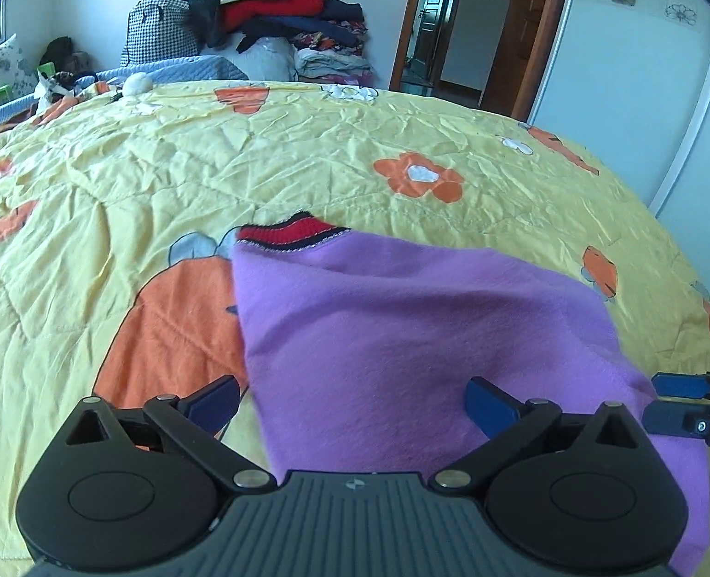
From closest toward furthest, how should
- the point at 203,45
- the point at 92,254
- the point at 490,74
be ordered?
1. the point at 92,254
2. the point at 203,45
3. the point at 490,74

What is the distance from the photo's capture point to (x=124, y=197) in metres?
0.247

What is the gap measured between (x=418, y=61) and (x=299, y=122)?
3856 millimetres

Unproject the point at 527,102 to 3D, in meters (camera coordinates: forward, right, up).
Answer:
(1.166, 0.727, 0.795)

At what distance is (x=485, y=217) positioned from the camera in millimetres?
302

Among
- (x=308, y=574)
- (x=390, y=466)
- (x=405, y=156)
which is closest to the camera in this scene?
(x=308, y=574)

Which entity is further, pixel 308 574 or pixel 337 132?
pixel 337 132

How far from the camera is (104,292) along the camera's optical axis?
0.588ft

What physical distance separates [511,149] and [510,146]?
17 mm

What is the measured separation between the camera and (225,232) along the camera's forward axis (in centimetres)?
23.3

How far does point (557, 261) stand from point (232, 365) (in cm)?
27.6

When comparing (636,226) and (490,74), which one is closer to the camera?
(636,226)

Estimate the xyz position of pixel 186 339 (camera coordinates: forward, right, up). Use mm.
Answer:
(170, -92, -27)

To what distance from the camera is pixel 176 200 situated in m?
0.253

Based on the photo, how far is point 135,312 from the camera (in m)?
0.175

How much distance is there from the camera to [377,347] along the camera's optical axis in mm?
138

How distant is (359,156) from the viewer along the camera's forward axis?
34.7 cm

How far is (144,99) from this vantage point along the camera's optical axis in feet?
1.432

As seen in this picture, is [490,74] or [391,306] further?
[490,74]

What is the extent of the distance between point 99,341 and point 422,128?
46.1cm

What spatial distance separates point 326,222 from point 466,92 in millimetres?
3993

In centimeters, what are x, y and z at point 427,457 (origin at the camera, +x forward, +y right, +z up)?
(11.2, 2.6, -6.1)

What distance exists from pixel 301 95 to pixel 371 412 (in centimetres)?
52.4
